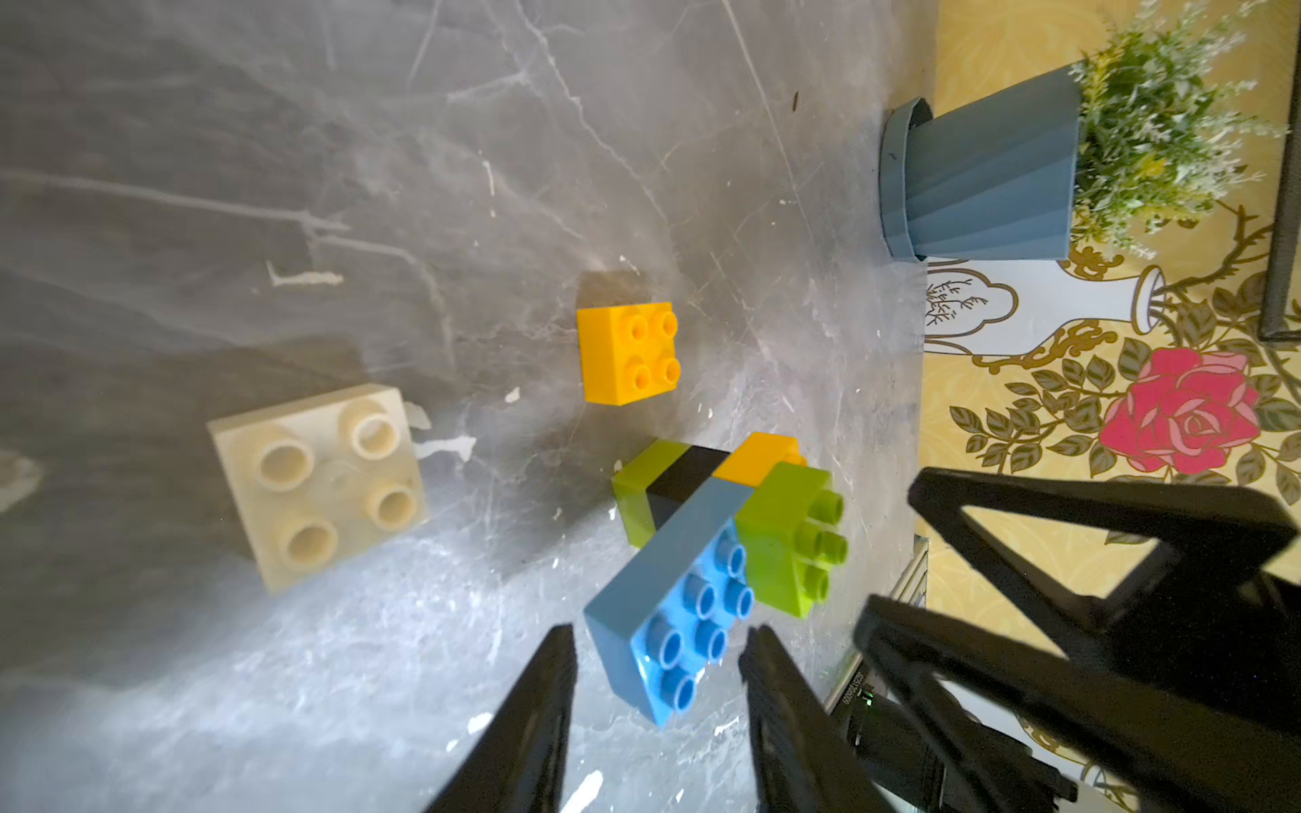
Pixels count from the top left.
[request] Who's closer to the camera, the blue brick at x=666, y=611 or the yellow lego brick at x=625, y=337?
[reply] the blue brick
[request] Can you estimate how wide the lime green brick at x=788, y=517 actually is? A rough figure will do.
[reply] roughly 3 cm
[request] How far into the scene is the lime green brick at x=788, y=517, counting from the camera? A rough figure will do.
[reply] roughly 14 cm
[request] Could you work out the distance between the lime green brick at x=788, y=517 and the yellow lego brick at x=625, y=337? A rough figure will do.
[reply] roughly 7 cm
